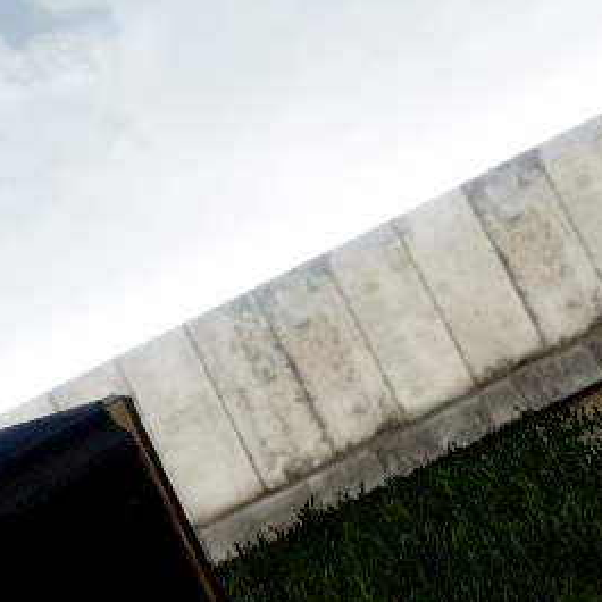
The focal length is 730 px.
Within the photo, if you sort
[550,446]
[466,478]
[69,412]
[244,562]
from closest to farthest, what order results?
1. [69,412]
2. [550,446]
3. [466,478]
4. [244,562]

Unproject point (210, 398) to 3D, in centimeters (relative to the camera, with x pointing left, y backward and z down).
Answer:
(145, -1176, 149)

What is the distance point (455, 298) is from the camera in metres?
11.6

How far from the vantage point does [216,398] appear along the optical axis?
1176 centimetres

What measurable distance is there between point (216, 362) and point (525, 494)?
4.93 m

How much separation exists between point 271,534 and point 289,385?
2331 millimetres

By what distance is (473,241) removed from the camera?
1148cm

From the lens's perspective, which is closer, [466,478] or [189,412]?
[466,478]

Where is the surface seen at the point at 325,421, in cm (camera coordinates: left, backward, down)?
(-37, -1181, 182)

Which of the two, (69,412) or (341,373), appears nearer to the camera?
(69,412)

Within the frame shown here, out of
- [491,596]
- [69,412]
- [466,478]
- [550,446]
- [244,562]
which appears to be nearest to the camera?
[69,412]

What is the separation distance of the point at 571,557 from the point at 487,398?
421 cm

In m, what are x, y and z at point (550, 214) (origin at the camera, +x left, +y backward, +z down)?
(-3.89, -11.43, -1.38)

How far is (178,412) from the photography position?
1179cm

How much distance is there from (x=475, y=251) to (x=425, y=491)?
3687 millimetres

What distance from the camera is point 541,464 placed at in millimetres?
9503

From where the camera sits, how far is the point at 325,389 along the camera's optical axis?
38.5 feet

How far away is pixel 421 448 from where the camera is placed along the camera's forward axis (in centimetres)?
1182

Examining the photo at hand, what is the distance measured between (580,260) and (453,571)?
5390 millimetres

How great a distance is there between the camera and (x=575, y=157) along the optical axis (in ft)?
37.2

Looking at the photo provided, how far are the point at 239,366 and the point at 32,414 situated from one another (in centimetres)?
339

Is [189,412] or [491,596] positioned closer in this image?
[491,596]

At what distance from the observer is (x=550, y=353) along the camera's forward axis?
11.7 meters
